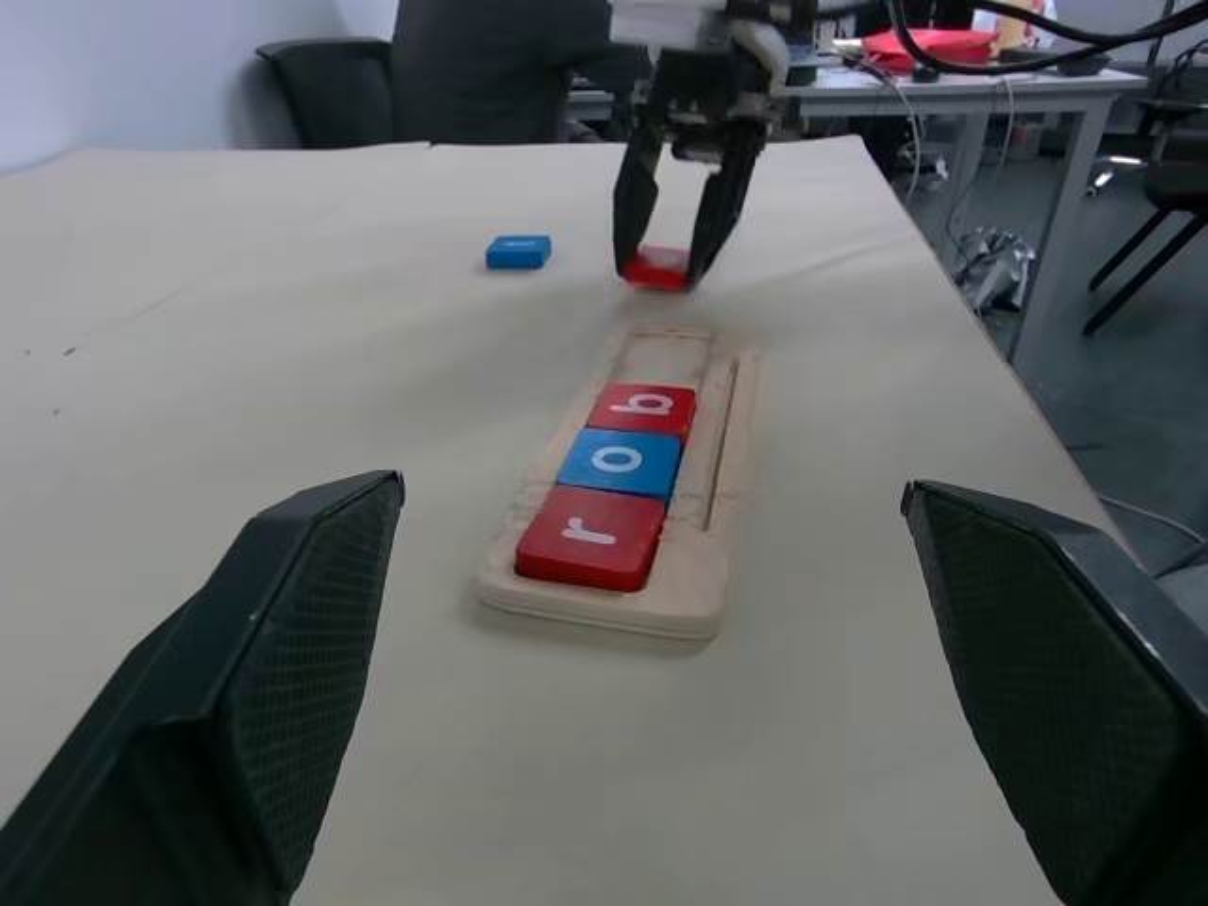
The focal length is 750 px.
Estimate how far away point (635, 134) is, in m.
0.338
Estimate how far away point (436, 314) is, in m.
0.355
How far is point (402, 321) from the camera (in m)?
0.347
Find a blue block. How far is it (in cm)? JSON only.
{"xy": [635, 463], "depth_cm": 21.8}
